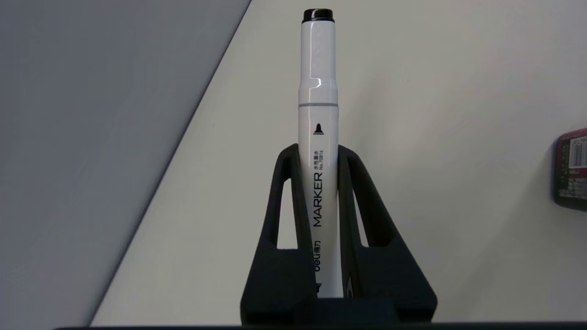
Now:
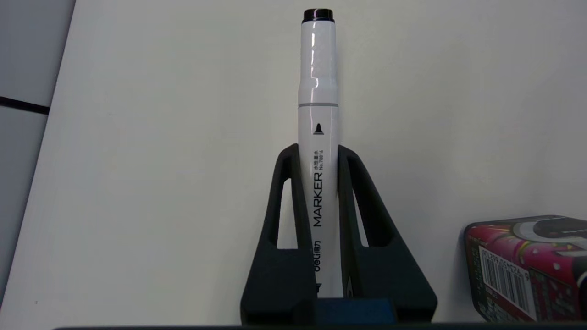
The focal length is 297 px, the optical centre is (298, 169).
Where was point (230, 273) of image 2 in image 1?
[356, 136]
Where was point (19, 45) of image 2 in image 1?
out of view
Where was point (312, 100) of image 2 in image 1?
moved
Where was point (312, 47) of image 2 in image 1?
moved
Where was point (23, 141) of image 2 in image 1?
[232, 12]
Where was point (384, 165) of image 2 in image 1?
[510, 77]
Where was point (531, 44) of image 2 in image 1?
out of view
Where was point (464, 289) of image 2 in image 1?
[549, 187]
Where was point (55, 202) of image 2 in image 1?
[239, 61]
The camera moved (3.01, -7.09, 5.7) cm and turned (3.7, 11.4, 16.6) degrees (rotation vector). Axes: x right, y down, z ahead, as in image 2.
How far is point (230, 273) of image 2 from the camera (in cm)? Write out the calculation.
Same point in image 1: (356, 136)
Lens distortion: small
Corrected for the turn = (356, 136) rotated by (-3.7, -11.4, -16.6) degrees = (288, 149)
Disparity in y = 149 - 273 = -124 px
Pixels from centre = 149 - 169 = -20 px
Depth = (focal length * move down - pixels from centre * move ahead) / disparity = (297 * (-7.09) - (-20) * 5.7) / (-124) = (-2105.73 - (-114)) / (-124) = -1991.73 / (-124) = 16.1 cm
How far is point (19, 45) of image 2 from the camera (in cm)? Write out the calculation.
Same point in image 1: out of view, so can't triangulate
Estimated depth ~ 16.3 cm
